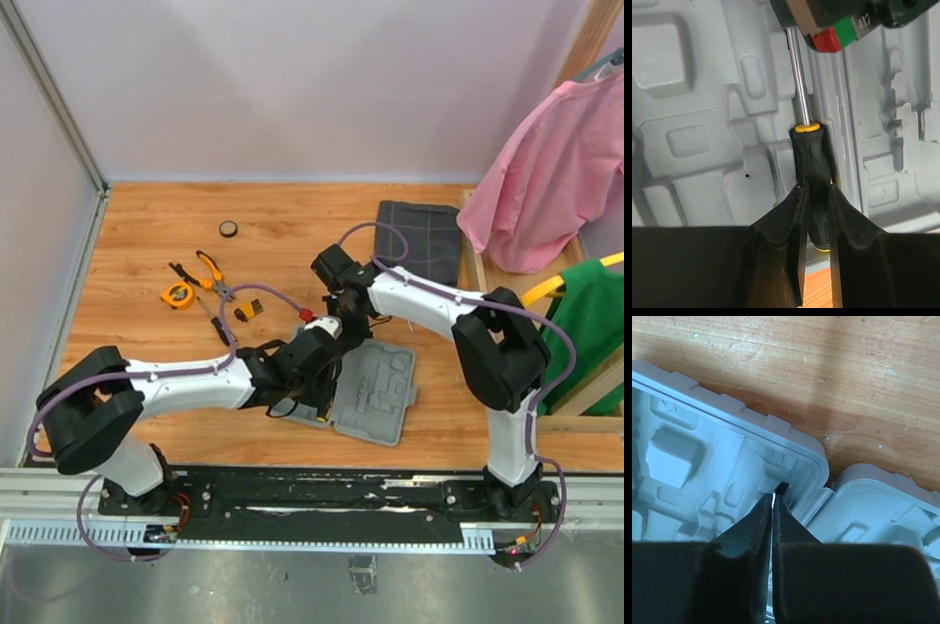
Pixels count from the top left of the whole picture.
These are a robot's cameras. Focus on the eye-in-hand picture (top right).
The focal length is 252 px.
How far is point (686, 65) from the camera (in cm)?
12.3
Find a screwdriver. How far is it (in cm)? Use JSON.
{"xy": [811, 164], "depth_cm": 14.1}
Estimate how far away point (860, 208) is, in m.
0.161
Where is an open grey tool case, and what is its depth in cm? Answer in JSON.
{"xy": [687, 127], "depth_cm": 13.7}
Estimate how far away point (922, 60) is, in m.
0.158
